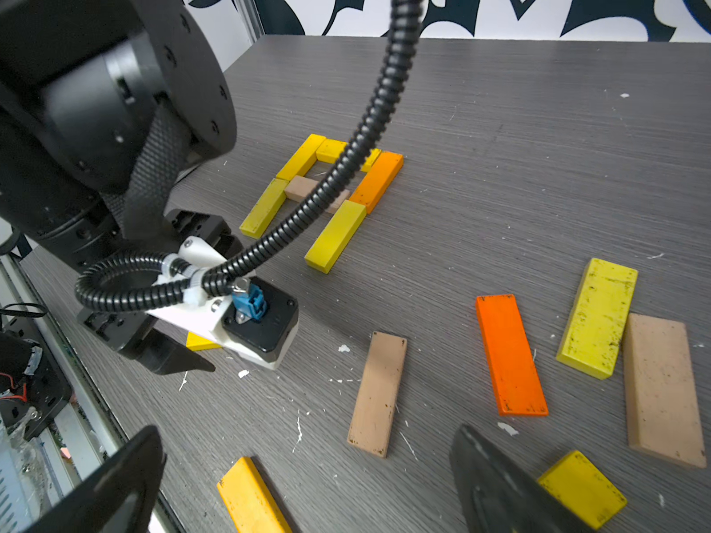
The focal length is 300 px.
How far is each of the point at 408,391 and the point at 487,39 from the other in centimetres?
52.7

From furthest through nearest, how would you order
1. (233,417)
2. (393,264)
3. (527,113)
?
(527,113) → (393,264) → (233,417)

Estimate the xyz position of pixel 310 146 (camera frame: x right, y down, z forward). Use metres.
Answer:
(-0.070, -0.165, 0.437)

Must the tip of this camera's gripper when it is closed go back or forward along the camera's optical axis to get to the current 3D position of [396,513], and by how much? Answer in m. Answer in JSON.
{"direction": "forward", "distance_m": 0.125}

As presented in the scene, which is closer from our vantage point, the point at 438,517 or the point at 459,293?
the point at 438,517

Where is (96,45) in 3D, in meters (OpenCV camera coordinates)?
(-0.085, -0.068, 0.087)

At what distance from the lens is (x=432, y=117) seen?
0.438 meters

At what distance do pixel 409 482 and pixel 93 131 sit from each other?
27.0 centimetres

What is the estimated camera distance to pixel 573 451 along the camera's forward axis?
0.216m

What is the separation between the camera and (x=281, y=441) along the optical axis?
25.4 cm

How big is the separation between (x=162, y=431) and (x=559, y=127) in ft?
1.748

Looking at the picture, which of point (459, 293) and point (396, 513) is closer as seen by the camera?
point (396, 513)

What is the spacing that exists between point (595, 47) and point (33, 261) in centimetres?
93.7

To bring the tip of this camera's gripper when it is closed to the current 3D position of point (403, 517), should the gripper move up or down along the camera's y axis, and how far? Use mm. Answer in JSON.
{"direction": "down", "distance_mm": 115}

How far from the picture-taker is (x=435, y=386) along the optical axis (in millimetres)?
258

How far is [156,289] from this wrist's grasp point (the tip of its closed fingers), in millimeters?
83

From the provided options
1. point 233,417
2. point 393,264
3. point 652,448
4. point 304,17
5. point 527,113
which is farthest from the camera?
point 304,17

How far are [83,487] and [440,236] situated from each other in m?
0.319

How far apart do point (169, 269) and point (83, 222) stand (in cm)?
5.1

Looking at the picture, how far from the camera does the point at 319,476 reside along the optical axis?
0.237 metres

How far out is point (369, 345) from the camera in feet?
0.933

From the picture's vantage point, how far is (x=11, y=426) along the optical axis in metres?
0.287

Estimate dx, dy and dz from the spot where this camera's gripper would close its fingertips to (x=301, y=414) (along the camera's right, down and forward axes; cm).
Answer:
(-3.7, 7.3, 16.8)

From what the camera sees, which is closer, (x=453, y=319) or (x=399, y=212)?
(x=453, y=319)

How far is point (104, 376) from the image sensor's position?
320 millimetres

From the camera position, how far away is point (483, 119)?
0.414m

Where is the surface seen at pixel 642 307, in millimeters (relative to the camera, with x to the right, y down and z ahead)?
(219, 30, 265)
